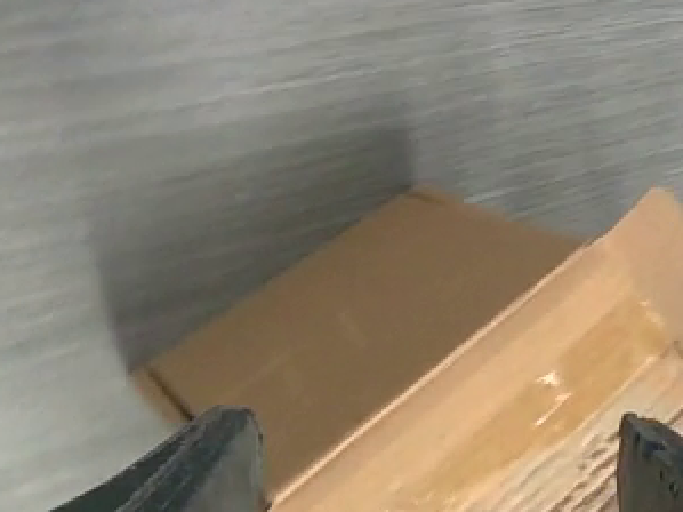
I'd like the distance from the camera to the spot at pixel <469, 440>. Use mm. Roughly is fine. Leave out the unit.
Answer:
208
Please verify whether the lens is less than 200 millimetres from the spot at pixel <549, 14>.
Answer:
No
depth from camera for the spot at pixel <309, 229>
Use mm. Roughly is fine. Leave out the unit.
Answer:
299
